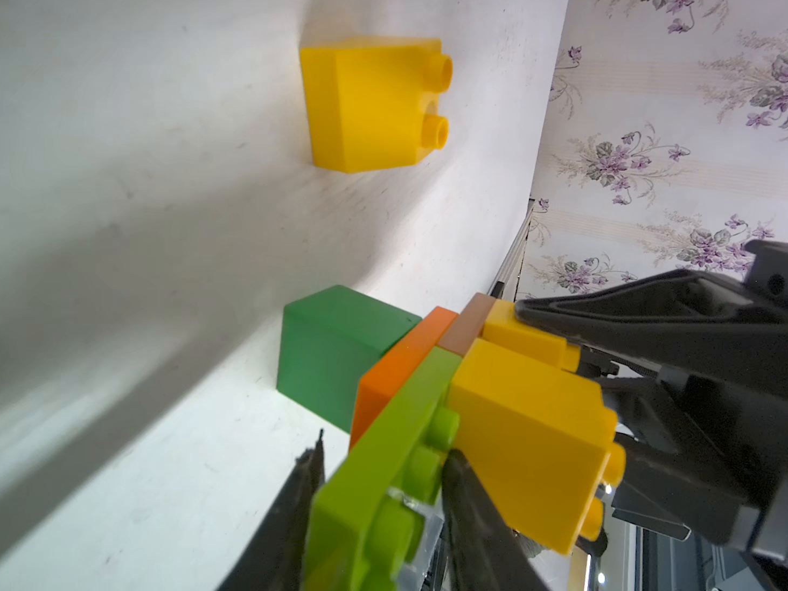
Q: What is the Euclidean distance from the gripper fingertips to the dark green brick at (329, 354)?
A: Looks like 3.8 centimetres.
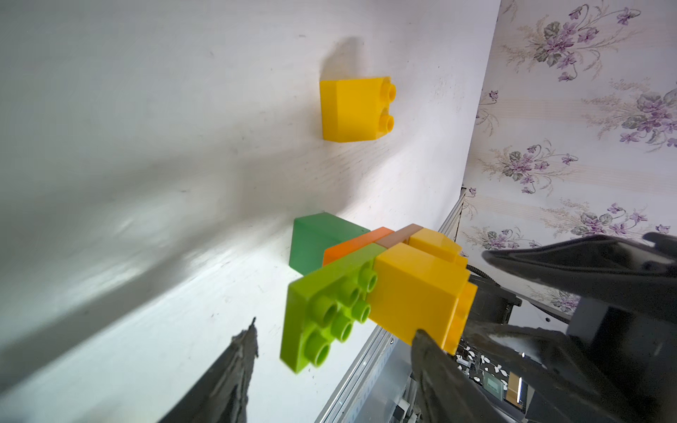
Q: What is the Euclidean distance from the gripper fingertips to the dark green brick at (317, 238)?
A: Looks like 5.9 centimetres.
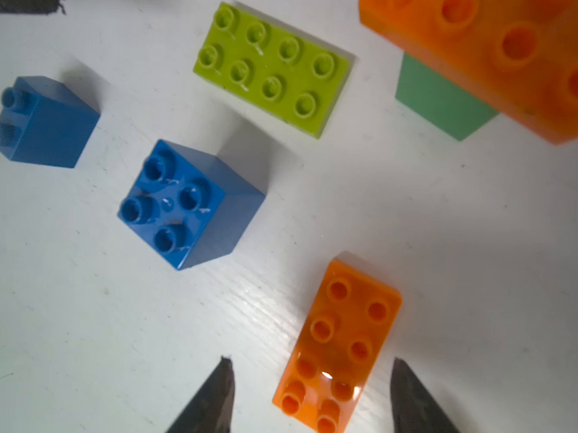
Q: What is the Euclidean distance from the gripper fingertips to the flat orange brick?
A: Looks like 2.5 centimetres.
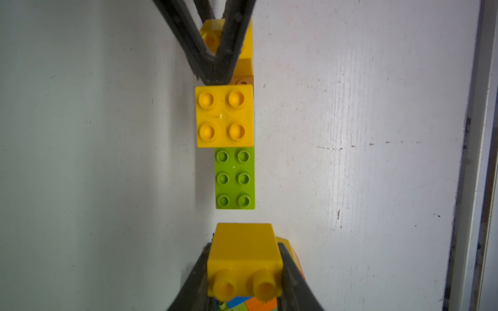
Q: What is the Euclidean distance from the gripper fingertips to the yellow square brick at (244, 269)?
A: Looks like 2.5 centimetres.
